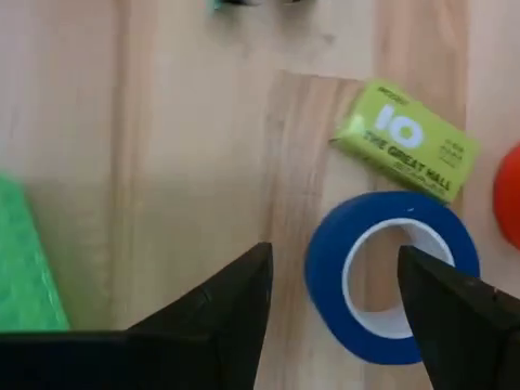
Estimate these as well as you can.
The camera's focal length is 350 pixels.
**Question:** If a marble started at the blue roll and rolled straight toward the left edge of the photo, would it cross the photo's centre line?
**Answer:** yes

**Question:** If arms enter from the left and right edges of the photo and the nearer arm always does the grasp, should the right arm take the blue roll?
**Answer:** yes

